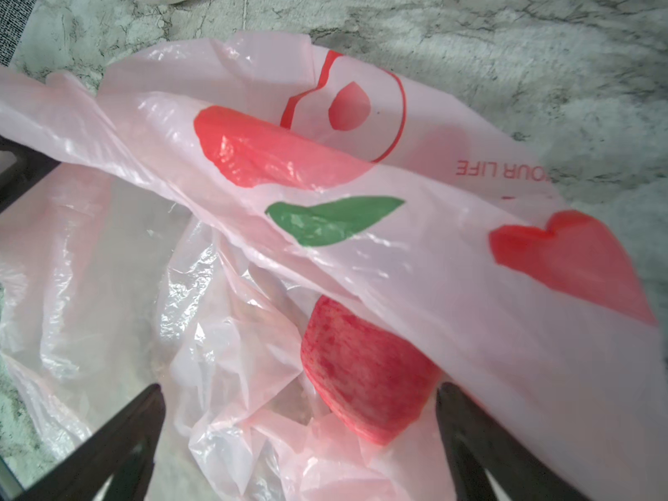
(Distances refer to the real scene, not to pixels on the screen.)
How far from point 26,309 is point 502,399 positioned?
8.75 inches

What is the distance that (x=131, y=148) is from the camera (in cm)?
9.5

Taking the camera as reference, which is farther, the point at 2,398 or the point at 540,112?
the point at 2,398

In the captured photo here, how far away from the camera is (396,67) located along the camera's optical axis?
224mm

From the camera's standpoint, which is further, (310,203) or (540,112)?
(540,112)

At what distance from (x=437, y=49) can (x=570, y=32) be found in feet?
0.262

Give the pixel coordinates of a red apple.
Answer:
(367, 376)

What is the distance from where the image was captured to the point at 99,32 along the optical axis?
12.69 inches

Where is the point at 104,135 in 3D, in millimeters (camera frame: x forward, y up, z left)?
(93, 40, 86)

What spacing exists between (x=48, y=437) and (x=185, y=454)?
89 millimetres

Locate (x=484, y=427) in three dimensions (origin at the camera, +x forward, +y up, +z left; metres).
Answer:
(0.079, -0.043, -0.038)

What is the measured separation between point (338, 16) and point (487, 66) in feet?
0.427

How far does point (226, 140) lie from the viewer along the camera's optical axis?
9.5 cm

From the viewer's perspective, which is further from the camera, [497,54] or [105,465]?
[497,54]

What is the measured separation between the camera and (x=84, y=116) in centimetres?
9.4

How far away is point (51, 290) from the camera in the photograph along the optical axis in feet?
0.464

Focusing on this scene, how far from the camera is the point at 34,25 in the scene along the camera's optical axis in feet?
1.197

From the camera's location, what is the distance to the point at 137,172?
9.5 cm
